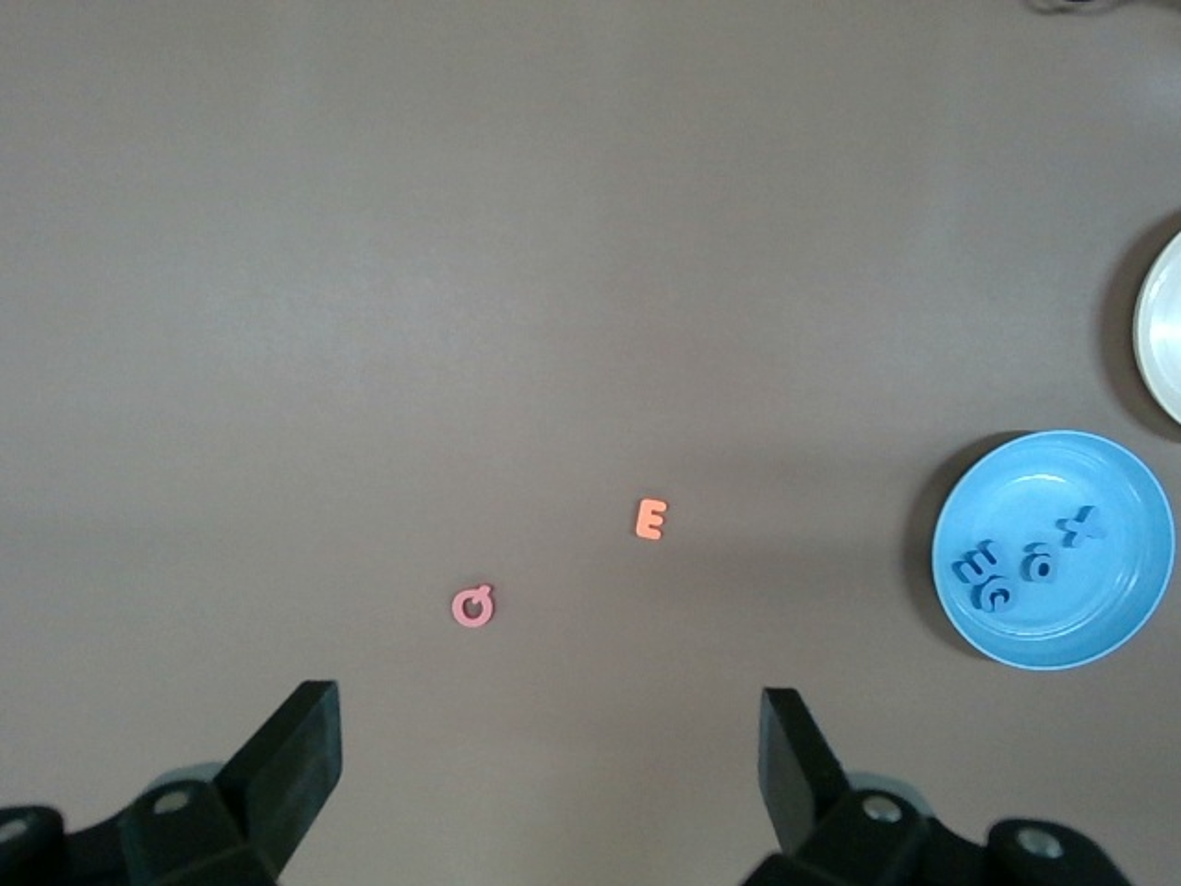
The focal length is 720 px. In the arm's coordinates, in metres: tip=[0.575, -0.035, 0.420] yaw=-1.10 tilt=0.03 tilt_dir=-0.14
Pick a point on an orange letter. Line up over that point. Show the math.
Orange letter: pixel (650, 521)
Spot straight below the gripper: (577, 492)
Error right in the picture ~ 0.058 m
Error up in the picture ~ -0.024 m
Picture right, in the arm's axes = (cos(yaw), sin(yaw)) = (cos(-1.10), sin(-1.10)) = (0.454, -0.891)
Picture up, in the arm's axes = (-sin(yaw), cos(yaw)) = (0.891, 0.454)
Move = error right * picture right + error up * picture up = 0.058 * (0.454, -0.891) + (-0.024) * (0.891, 0.454) = (0.005, -0.063) m
Goal = tip + move = (0.575, -0.035) + (0.005, -0.063) = (0.580, -0.098) m
Distance to move = sqrt(0.005**2 + (-0.063)**2) = 0.063 m
Lined up before the move (within 0.02 m)? 0.063 >= 0.02, so no
